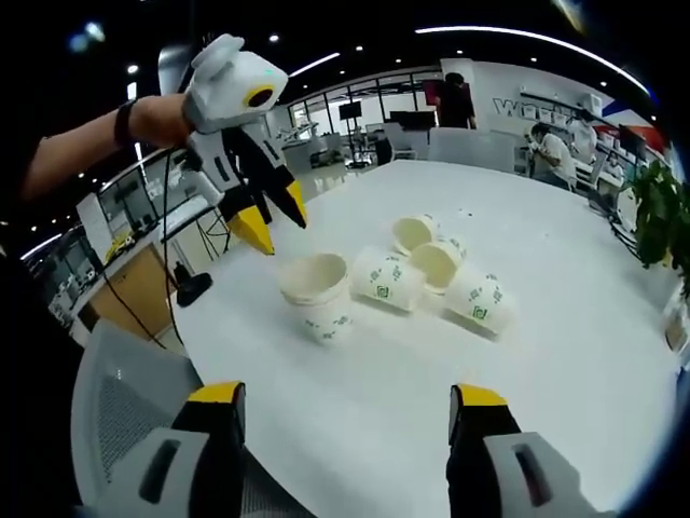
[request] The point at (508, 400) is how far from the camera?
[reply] Around 6.2 inches.
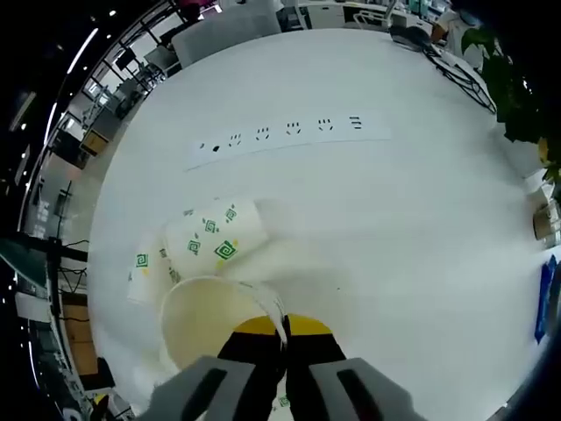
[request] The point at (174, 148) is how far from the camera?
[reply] Around 11.0 inches.
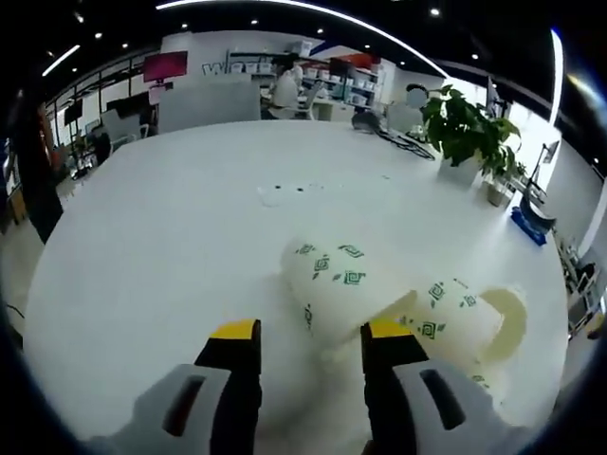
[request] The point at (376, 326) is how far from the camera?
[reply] Around 3.6 inches.
